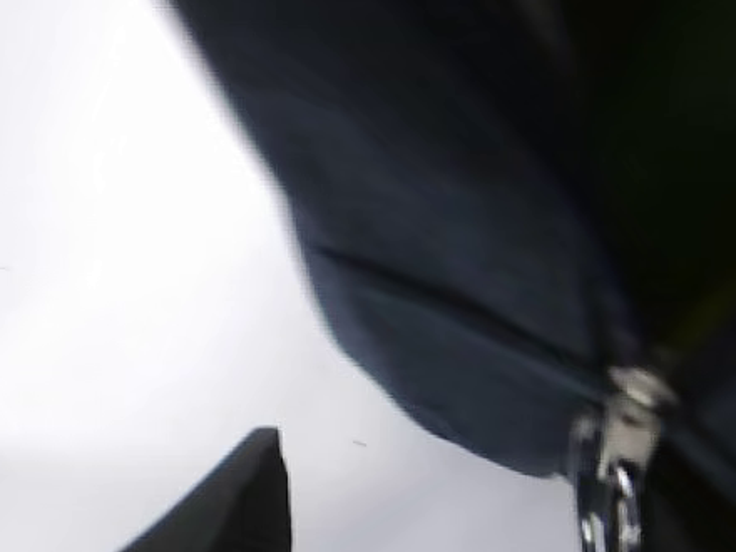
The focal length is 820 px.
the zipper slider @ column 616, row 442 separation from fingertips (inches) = 1
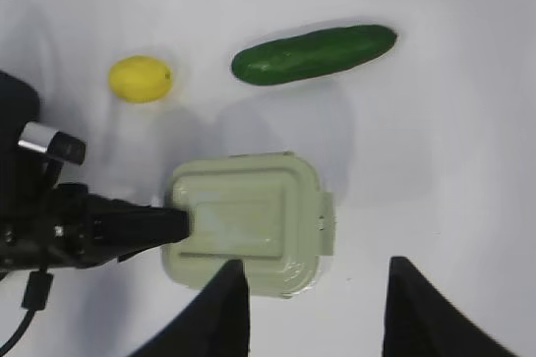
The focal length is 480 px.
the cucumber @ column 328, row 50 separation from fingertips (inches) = 16
